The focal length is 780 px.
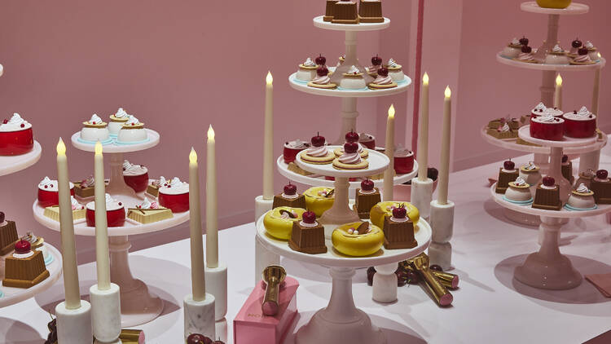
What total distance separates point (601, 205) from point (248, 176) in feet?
5.30

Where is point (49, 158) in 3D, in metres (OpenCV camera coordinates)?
(-0.91, -0.05, 2.76)

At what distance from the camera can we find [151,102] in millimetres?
2992

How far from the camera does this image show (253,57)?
10.6 feet

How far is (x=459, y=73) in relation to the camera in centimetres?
408

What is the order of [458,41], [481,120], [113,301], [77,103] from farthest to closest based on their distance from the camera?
[481,120] → [458,41] → [77,103] → [113,301]

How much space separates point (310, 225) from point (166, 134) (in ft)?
5.21

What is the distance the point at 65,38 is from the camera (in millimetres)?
2695

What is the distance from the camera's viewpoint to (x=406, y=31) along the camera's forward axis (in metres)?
3.39

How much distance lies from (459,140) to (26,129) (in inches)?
115

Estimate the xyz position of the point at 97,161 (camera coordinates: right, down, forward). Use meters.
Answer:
(-0.38, -0.02, 1.42)

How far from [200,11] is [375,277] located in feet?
4.78

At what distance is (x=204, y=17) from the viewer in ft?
9.98

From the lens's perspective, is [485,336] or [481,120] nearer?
[485,336]

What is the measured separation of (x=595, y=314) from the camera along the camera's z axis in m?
2.01

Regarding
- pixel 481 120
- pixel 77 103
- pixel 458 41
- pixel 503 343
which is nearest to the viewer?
pixel 503 343

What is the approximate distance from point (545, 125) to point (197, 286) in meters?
1.15

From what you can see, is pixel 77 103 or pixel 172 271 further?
pixel 77 103

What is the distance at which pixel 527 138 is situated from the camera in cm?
222

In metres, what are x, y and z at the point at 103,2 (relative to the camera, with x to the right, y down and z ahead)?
(-0.71, -0.60, 2.75)

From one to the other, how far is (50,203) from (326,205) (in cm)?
68

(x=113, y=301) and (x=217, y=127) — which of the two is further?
(x=217, y=127)

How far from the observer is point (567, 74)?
4.59 metres
